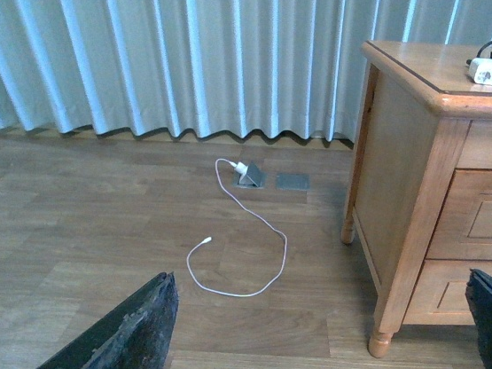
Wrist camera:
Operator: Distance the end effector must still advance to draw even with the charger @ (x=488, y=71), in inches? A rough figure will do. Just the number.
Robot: 14
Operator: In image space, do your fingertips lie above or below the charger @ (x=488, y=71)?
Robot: below
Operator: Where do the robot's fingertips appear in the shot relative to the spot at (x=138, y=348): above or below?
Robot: above
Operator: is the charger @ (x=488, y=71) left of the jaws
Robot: no
